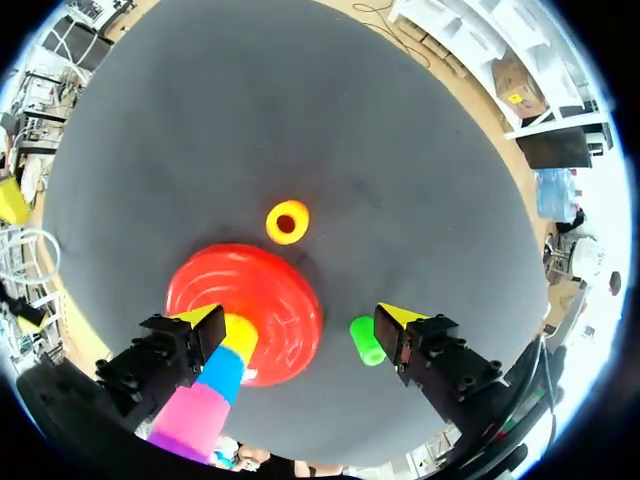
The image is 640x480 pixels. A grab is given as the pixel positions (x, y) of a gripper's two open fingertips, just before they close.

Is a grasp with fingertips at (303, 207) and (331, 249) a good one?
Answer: No

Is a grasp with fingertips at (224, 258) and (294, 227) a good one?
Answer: No

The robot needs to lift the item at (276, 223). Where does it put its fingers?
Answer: [[266, 200], [312, 239]]

